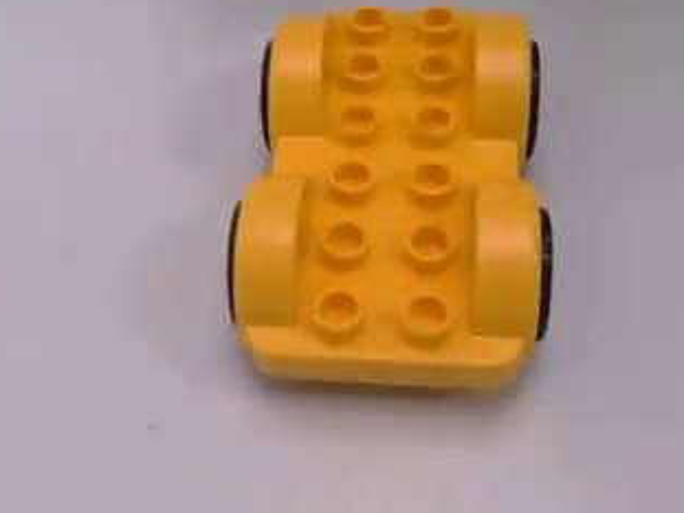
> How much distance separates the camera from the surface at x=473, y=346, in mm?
Roughly 153 millimetres
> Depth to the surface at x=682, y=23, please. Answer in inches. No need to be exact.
Roughly 9 inches
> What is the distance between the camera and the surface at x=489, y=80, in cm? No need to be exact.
Roughly 18 centimetres
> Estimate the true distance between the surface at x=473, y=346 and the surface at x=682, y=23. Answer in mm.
Roughly 126 millimetres
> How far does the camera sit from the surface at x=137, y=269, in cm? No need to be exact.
Roughly 19 centimetres
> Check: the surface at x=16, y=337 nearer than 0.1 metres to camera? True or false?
False
